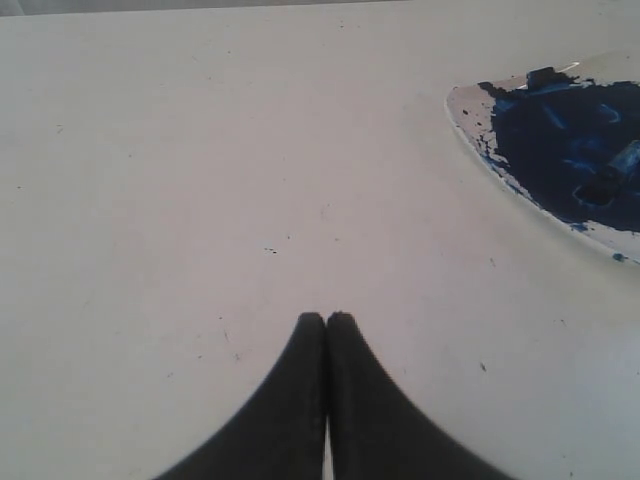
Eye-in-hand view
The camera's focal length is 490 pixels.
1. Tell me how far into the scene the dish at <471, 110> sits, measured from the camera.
16.4 in
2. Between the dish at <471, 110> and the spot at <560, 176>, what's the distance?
3.7 in
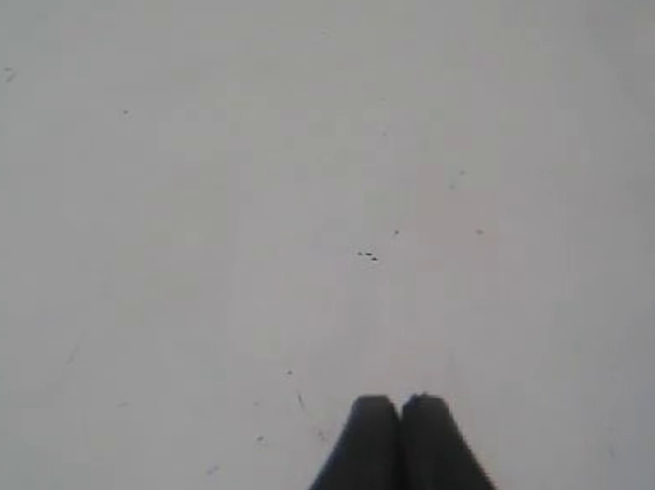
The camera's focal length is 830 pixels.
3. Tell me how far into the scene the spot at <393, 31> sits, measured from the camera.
17.1 in
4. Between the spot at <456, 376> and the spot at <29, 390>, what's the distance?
6.0 in
